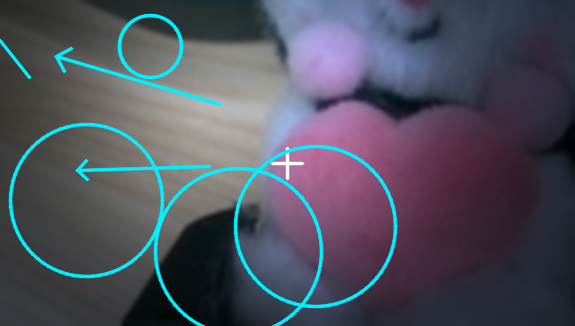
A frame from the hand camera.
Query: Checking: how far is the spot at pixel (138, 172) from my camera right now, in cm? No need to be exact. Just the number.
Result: 20
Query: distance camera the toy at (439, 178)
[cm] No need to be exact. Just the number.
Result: 7
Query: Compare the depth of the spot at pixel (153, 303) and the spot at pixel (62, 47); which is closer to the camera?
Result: spot at pixel (153, 303)
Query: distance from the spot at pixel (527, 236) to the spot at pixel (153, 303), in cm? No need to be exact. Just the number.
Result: 4
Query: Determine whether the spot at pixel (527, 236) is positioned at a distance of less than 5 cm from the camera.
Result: No
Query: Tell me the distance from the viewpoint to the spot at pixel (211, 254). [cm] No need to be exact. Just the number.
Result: 9
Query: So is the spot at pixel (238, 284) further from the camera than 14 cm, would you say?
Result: No
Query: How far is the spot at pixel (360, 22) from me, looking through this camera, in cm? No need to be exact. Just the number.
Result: 8
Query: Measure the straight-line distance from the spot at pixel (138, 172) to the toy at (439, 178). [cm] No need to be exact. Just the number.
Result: 14
